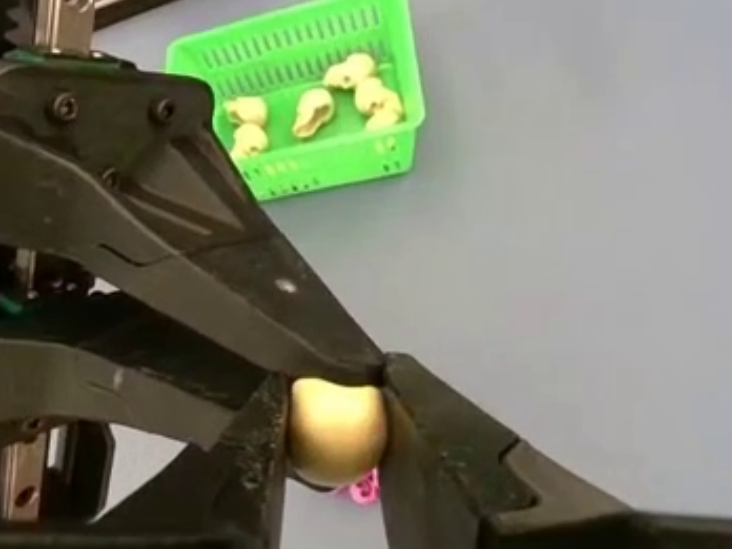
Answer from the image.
Check whether the distance from the camera to the surface at <461, 465> is below 0.12m. Yes or no? -> Yes.
Camera-to-surface at <600, 455> range (metres)? -> 0.322
Find out if the surface at <461, 446> is farther than 0.05m from the camera
Yes or no? -> Yes.
Which lies at the greater depth: the surface at <442, 188> or the surface at <15, 87>? -> surface at <442, 188>
Looking at this photo, what's the depth of the surface at <36, 76> (metres)? -> 0.110
Checking: how far is the surface at <621, 99> from my camera right now (metres)? -> 0.409
